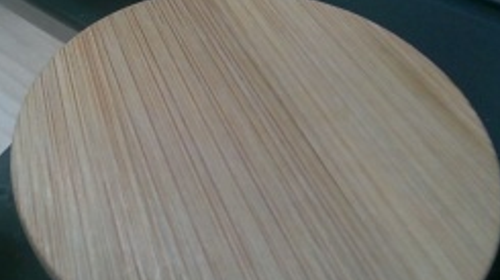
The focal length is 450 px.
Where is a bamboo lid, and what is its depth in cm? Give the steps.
Pixel: (256, 172)
Edge pixels: (13, 172), (498, 172)
Size in pixels = 498 - 13 = 485 px
Physical size ~ 7.7 cm
Distance = focal length * physical size / size in pixels = 450 * 7.7 / 485 = 7.1 cm
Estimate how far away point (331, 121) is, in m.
0.077
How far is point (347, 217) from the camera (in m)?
0.065
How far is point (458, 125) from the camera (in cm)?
7.6
